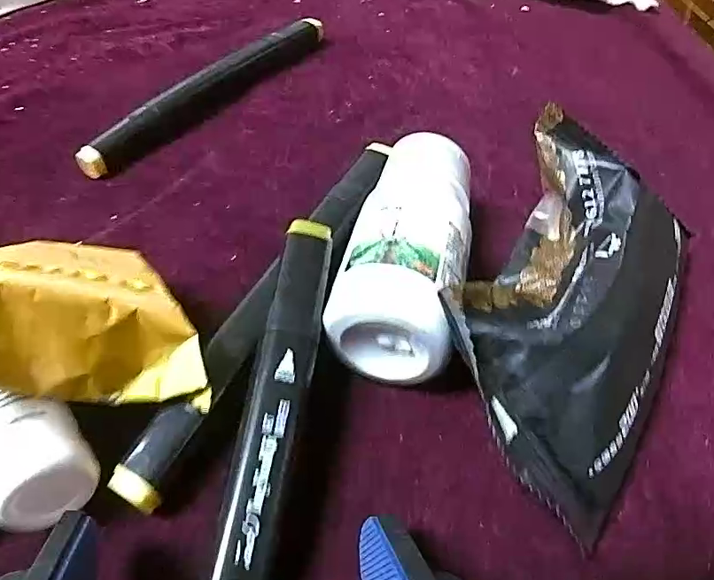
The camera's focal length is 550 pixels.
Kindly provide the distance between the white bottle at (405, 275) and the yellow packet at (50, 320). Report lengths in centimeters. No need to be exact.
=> 8 centimetres.
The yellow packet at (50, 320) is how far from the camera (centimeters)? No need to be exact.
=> 11 centimetres.
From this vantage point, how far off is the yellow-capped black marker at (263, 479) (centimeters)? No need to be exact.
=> 11 centimetres.
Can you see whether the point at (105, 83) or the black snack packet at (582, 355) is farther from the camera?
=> The point at (105, 83).
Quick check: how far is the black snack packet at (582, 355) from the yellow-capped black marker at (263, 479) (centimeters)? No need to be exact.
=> 8 centimetres.
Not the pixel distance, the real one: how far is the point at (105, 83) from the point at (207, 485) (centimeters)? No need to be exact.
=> 23 centimetres.
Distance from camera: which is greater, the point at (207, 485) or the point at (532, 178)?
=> The point at (532, 178).
